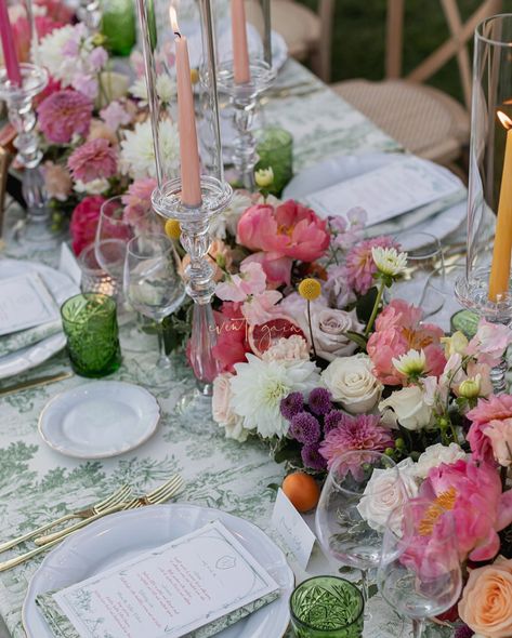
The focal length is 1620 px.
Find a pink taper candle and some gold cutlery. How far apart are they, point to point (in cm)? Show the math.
Pink taper candle: pixel (186, 123), depth ≈ 183.2 cm
Gold cutlery: pixel (127, 505), depth ≈ 188.3 cm
Gap across the image ≈ 44.5 cm
Depth gap = 188.3 - 183.2 = 5.1 cm
Distance = sqrt(gap across the image^2 + depth gap^2) = sqrt(44.5^2 + 5.1^2) = 44.8 cm
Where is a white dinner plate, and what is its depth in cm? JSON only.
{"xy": [365, 165], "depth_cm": 253.2}
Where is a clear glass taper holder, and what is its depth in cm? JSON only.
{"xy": [197, 275], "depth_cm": 191.8}
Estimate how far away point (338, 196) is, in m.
2.408
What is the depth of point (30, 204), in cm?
246.3
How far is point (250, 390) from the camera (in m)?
1.869
